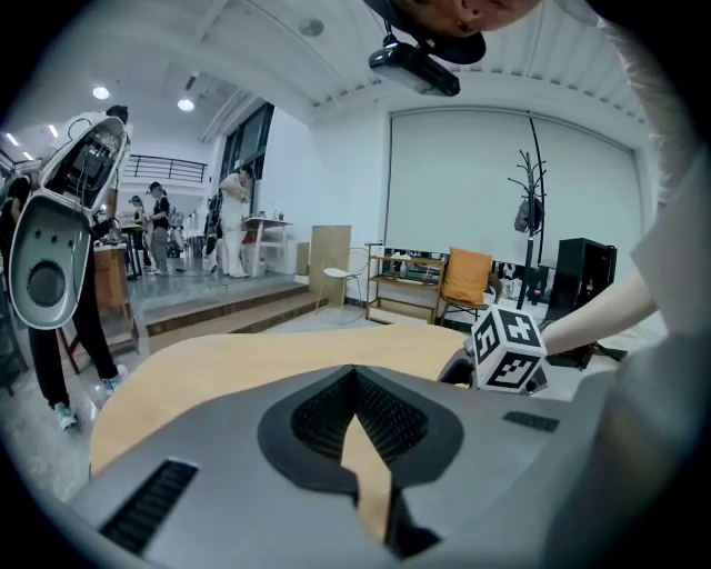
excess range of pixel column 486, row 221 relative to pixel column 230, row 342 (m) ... 1.02
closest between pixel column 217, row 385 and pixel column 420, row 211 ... pixel column 217, row 385
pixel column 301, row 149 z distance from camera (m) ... 2.14
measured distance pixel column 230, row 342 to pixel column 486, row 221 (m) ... 2.17
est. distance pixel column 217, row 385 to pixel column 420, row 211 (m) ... 2.08
